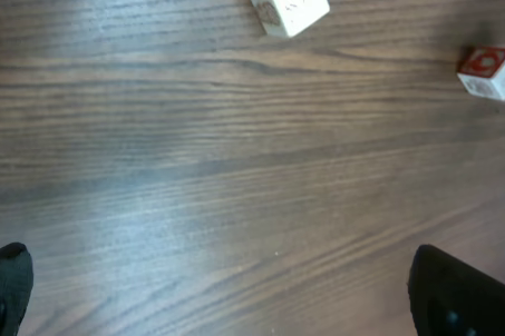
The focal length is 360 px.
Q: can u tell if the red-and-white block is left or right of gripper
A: Right
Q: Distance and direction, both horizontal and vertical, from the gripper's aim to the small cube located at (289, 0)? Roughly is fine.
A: Right by 4 centimetres and up by 5 centimetres
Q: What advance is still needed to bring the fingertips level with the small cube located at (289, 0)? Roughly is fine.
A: 14 centimetres
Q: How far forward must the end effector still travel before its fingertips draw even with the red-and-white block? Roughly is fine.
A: 20 centimetres
